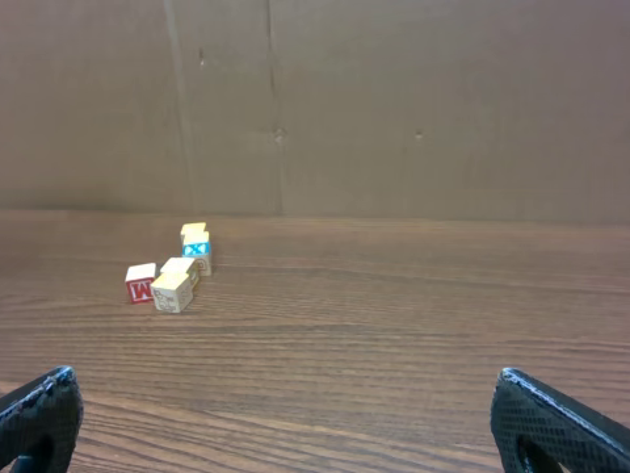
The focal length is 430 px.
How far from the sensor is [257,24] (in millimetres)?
548

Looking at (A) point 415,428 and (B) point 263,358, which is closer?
(A) point 415,428

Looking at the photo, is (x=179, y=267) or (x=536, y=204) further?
(x=536, y=204)

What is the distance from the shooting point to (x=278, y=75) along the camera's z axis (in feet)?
1.876

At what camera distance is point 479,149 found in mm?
572

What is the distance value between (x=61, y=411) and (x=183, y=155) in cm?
60.4

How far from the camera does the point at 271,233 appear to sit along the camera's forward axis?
0.604 meters

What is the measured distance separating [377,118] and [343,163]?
7.7cm

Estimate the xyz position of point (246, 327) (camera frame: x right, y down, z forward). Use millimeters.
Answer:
(-68, 89, 412)

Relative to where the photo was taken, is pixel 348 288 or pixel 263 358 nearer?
pixel 263 358

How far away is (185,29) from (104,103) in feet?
0.591

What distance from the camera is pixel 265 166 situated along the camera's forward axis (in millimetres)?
630

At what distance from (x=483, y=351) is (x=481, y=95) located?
0.328m

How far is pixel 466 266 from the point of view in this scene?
1.649 feet

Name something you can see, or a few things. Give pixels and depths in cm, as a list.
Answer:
- red-lettered block (141, 281): 44.2 cm

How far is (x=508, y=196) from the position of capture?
1.945 feet

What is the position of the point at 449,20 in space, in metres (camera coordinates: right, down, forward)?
(0.159, -0.257, 0.515)

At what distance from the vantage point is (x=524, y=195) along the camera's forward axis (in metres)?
0.588
